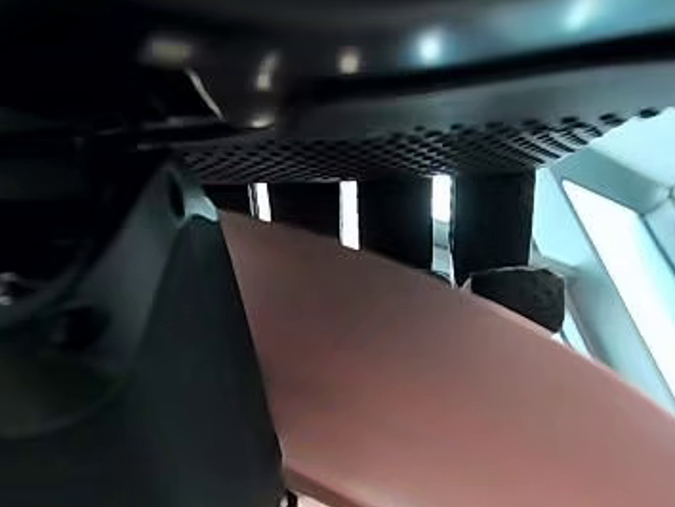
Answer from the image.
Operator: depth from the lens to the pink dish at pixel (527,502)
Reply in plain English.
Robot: Depth: 8.1 centimeters.
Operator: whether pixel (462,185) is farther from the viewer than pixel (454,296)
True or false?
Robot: True
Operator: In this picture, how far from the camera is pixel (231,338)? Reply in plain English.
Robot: Maybe 6.5 centimeters.
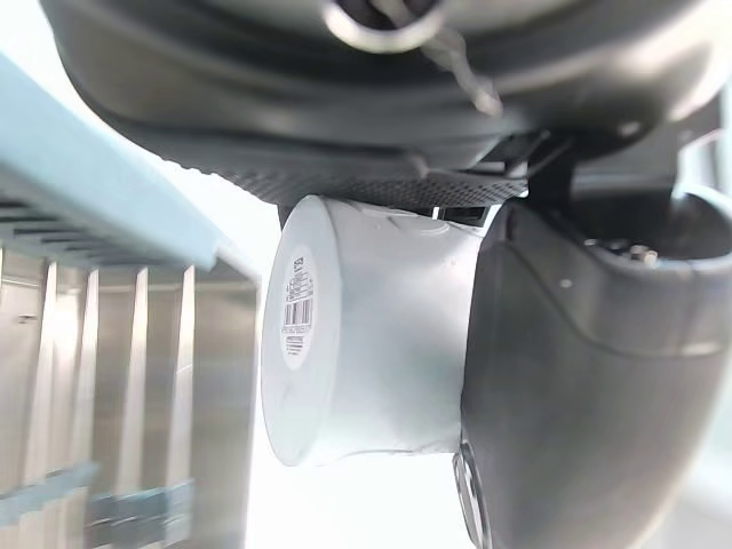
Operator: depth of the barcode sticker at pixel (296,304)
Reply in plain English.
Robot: Depth: 8.1 centimeters.
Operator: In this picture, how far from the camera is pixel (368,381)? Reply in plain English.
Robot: Maybe 6.5 centimeters.
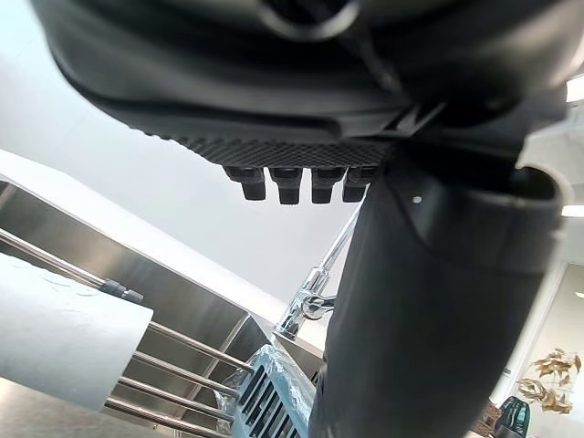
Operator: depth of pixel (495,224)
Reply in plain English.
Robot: Depth: 4.7 centimeters.
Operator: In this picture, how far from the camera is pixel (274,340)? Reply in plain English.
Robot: Maybe 41.4 centimeters.
